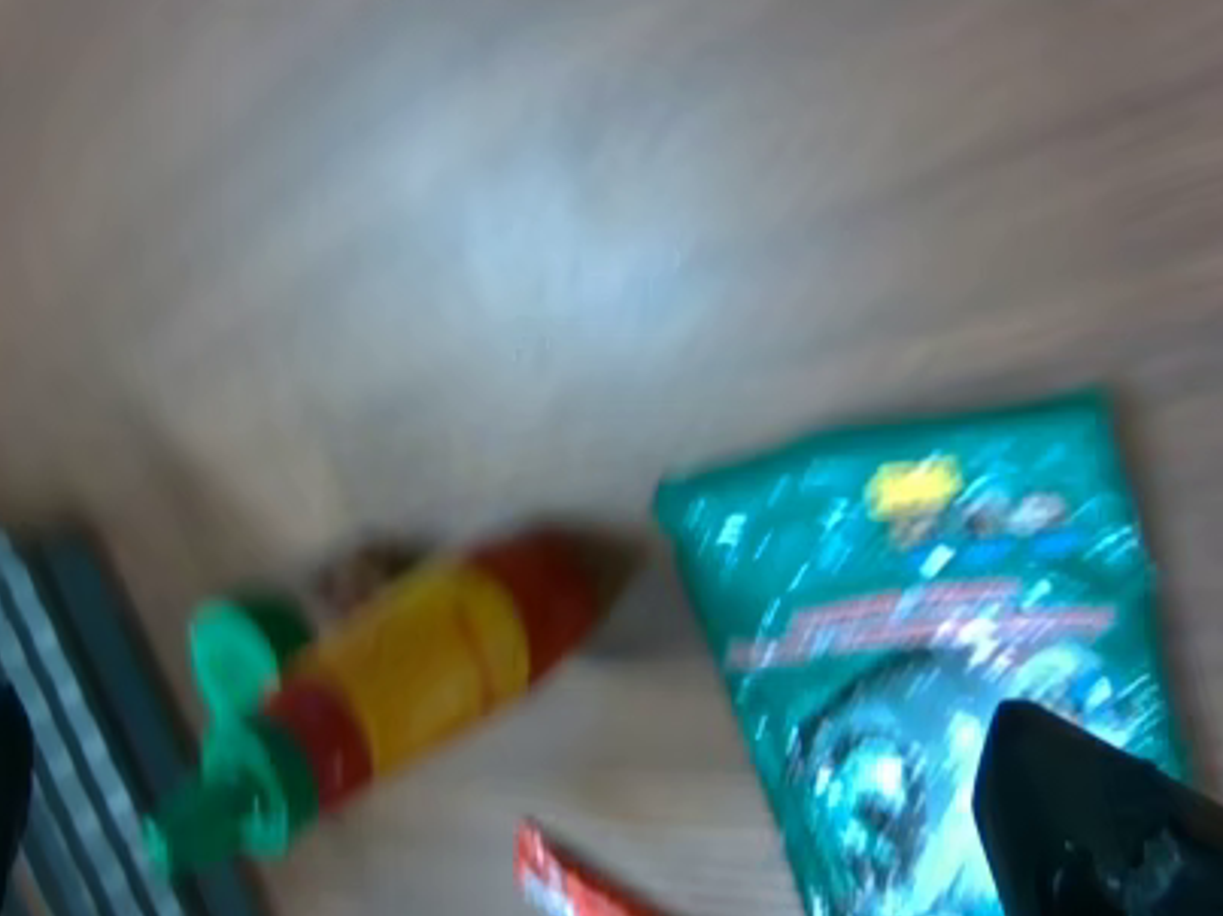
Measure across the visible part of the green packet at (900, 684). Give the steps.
Physical size ~ 13.4 cm
Endpoints: (741, 729), (1150, 614)
Size in pixels = sqrt((1150 - 741)**2 + (729 - 614)**2) = 425 px
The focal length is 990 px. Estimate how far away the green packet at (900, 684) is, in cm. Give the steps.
Depth = focal length * physical size / size in pixels = 990 * 13.4 / 425 = 31.2 cm
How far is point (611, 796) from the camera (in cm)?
40.6
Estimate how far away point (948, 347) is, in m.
0.282
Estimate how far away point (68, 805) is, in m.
0.565
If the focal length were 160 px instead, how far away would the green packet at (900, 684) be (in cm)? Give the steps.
Depth = focal length * physical size / size in pixels = 160 * 13.4 / 425 = 5.0 cm
